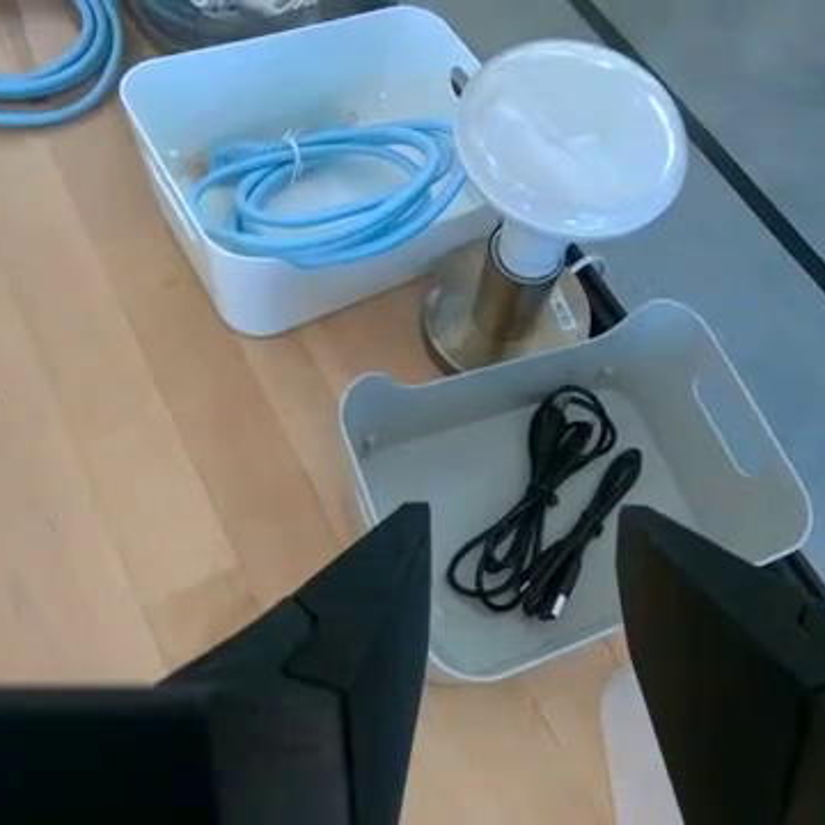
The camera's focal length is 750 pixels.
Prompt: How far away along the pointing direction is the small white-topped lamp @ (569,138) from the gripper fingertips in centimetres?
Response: 21.7

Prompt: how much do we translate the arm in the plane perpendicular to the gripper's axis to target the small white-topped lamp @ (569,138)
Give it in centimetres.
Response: 3.1 right; 5.2 up

